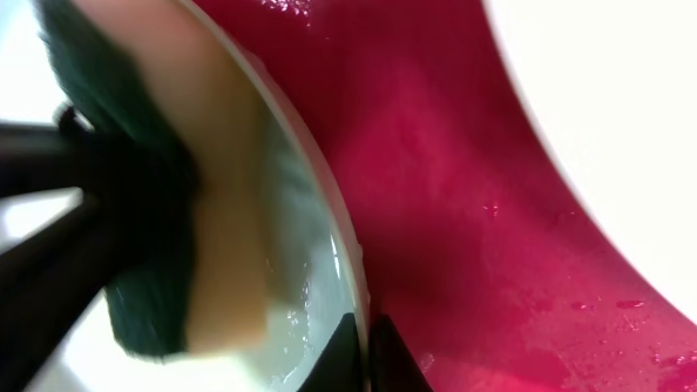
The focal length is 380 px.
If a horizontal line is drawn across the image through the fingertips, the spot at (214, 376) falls below it.
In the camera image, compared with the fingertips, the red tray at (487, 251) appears higher.
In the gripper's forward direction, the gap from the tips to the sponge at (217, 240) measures 13 mm.
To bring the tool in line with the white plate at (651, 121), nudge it right.
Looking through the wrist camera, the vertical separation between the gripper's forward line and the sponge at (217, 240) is 18 mm up.
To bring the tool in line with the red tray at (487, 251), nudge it right.
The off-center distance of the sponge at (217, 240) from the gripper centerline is 39 mm left.
